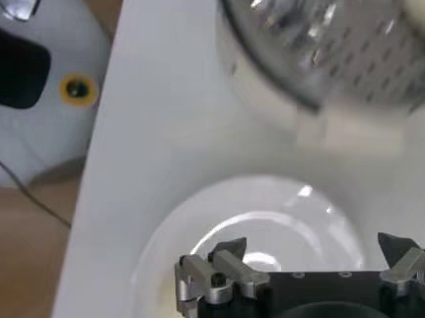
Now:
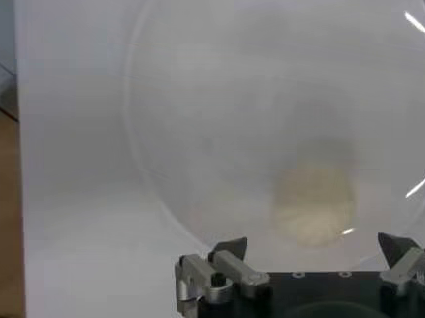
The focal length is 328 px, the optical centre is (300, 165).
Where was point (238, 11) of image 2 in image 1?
[217, 222]
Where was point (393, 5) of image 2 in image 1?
[329, 222]
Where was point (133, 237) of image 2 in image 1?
out of view
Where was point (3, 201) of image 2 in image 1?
[3, 261]
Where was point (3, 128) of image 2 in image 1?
[23, 196]
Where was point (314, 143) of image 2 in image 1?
hidden
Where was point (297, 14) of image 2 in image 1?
[259, 224]
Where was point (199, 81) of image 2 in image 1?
hidden
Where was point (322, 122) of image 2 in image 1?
hidden
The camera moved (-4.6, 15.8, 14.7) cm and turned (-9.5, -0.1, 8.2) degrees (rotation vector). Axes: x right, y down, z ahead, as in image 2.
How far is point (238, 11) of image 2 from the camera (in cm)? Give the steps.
In image 1: (217, 222)
Lens distortion: small
Without the rotation = (217, 222) rotated by (9.5, 0.1, -8.2) degrees = (224, 178)
Disparity in y = 178 − 11 = 167 px
Pixels from centre = 178 − 165 = 13 px
Depth = (focal length × move down − pixels from centre × move ahead) / disparity = (328 × 15.8 − 13 × 14.7) / 167 = (5182.4 − 191.1) / 167 = 4991.3 / 167 = 29.9 cm
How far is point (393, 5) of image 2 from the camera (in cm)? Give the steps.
In image 1: (329, 222)
Lens distortion: small
Without the rotation = (329, 222) rotated by (9.5, 0.1, -8.2) degrees = (333, 163)
Disparity in y = 163 − 5 = 158 px
Pixels from centre = 163 − 165 = -2 px
Depth = (focal length × move down − pixels from centre × move ahead) / disparity = (328 × 15.8 − (-2) × 14.7) / 158 = (5182.4 − (-29.4)) / 158 = 5211.8 / 158 = 33.0 cm
